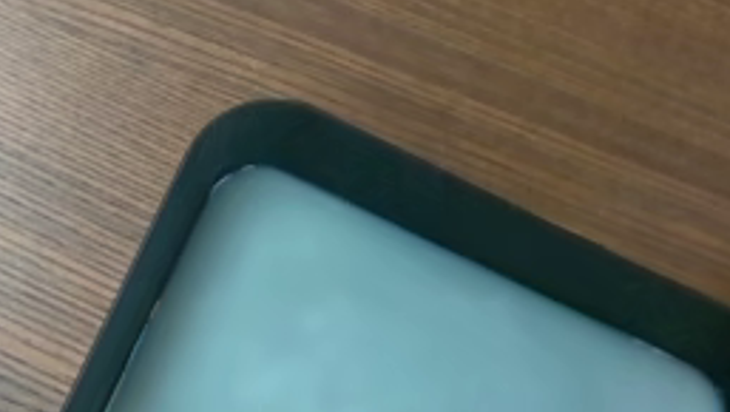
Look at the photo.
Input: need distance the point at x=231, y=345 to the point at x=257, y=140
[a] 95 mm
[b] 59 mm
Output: b
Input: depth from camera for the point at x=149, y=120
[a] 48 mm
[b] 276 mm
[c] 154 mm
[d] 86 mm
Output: b
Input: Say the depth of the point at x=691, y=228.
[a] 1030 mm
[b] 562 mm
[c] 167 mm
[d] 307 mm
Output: d
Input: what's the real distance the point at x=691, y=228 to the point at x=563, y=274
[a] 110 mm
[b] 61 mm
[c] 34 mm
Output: b
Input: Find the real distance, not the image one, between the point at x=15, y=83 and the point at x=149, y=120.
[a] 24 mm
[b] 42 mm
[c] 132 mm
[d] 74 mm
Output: b
